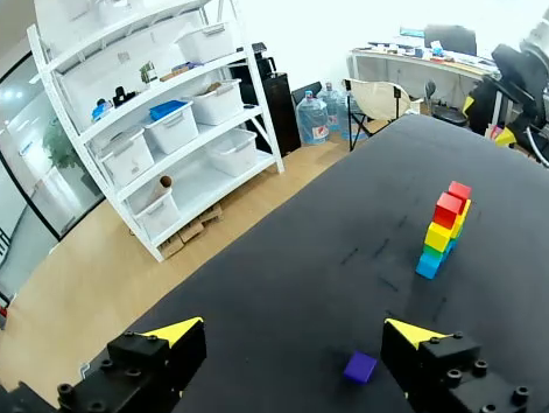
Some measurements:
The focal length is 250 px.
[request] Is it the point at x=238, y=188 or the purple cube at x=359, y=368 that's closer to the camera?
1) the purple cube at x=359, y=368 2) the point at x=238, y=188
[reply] 1)
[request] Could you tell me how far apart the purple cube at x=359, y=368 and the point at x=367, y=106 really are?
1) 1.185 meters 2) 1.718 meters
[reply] 2)
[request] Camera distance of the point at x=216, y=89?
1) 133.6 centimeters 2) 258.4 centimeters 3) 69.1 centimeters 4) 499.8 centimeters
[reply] 1)
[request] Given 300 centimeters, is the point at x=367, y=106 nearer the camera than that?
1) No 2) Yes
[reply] 2)
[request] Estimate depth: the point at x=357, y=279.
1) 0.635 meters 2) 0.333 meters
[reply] 2)
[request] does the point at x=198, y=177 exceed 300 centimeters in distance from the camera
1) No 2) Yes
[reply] 1)
